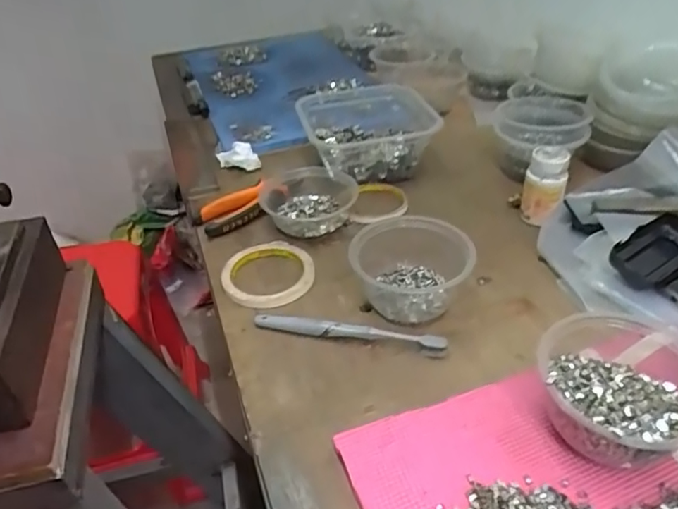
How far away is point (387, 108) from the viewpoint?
0.811 metres

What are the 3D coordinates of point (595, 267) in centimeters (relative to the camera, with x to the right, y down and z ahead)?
(26.0, 1.3, 55.6)

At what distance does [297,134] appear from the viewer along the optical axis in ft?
2.604

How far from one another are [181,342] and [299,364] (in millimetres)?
841

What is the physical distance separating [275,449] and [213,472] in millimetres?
671

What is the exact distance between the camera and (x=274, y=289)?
21.93 inches

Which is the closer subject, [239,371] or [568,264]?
[239,371]

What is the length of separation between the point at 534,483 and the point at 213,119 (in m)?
0.720

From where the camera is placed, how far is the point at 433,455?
0.397 meters

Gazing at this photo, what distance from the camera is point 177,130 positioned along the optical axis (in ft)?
2.981

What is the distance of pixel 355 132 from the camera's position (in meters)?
0.772

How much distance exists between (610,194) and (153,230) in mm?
1319

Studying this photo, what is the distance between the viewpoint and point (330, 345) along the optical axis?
502 millimetres

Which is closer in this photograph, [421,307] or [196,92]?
[421,307]

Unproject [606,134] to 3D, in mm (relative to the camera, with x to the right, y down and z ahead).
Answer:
(328, -147, 672)

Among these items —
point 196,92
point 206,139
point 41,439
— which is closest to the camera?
point 41,439

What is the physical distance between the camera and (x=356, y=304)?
1.796 ft

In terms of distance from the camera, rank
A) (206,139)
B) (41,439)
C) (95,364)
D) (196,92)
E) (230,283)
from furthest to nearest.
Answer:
(196,92)
(206,139)
(95,364)
(230,283)
(41,439)

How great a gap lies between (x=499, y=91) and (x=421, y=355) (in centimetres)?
55.3

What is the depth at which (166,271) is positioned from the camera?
1.607 meters

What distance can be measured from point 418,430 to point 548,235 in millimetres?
291

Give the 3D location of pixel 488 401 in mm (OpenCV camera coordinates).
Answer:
(117, 115, 430)

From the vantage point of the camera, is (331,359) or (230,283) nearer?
(331,359)
